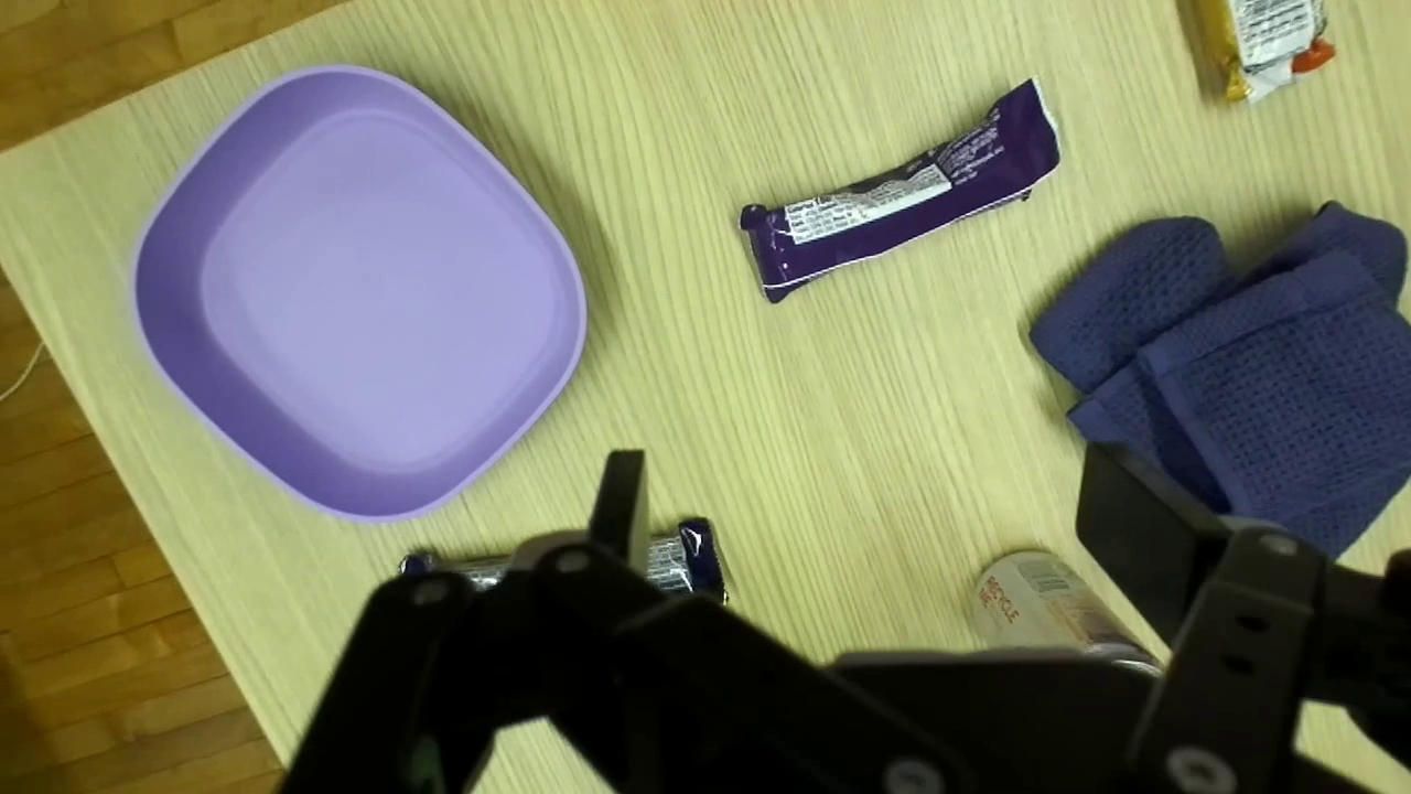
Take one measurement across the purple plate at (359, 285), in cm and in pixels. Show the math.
Real size ~ 18.4 cm
Opposite edges: (202, 149), (513, 441)
Size in the image = sqrt((513 - 202)**2 + (441 - 149)**2) = 427 px
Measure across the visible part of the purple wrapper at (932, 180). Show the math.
Real size ~ 14.4 cm
Opposite edges: (756, 260), (1055, 126)
Size in the image = sqrt((1055 - 756)**2 + (260 - 126)**2) = 328 px
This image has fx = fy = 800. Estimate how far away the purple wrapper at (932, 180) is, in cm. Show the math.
Depth = focal length * real size / size in the image = 800 * 14.4 / 328 = 35.1 cm
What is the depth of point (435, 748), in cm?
8.8
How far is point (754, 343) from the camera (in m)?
0.395
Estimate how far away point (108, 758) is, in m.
1.310
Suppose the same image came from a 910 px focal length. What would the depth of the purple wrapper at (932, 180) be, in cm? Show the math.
Depth = focal length * real size / size in the image = 910 * 14.4 / 328 = 40.0 cm
